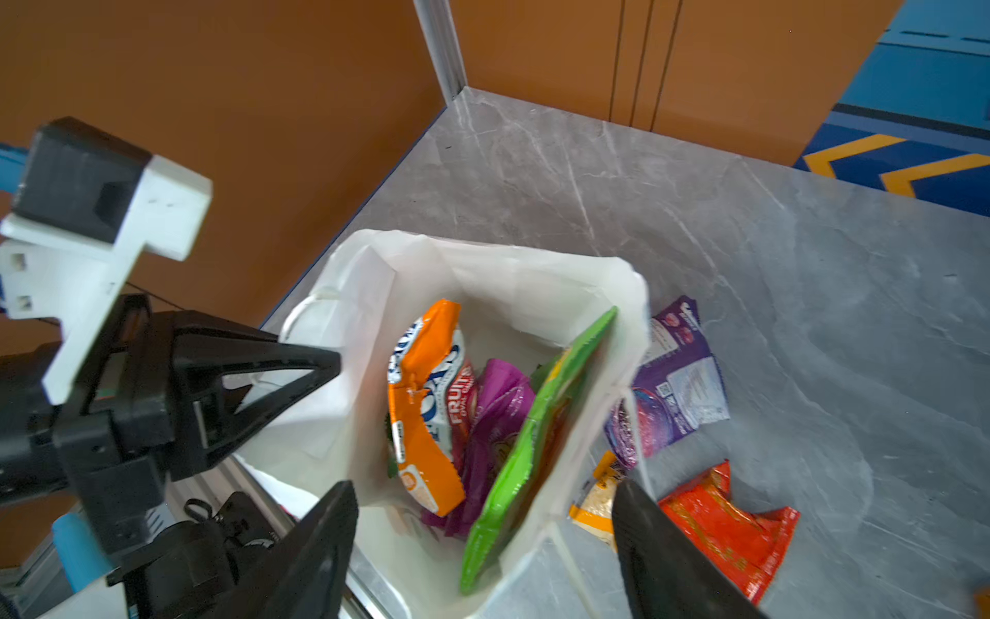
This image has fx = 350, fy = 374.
In terms of the image's left and right, which way does the orange packet @ x=428, y=408 go to reach the red packet @ x=723, y=525?
(A) right
(B) left
Answer: A
Is moving the gripper left a move away from the purple packet @ x=674, y=386?
(A) No
(B) Yes
Answer: B
When the green packet @ x=535, y=428 is moved over to the red packet @ x=723, y=525, does it end up farther from the camera or closer to it?
(A) farther
(B) closer
Answer: A
which way should the gripper go, right or left, to line up with the green packet @ x=535, y=428?
(A) right
(B) left
Answer: A
So to get the orange packet @ x=428, y=408 to the purple packet @ x=674, y=386, are we moving it closer to the camera or farther from the camera?
(A) farther
(B) closer
Answer: A
What vertical direction in the picture is the red packet @ x=723, y=525 from the purple packet @ x=674, y=386, up or down?
(A) up
(B) down
Answer: B
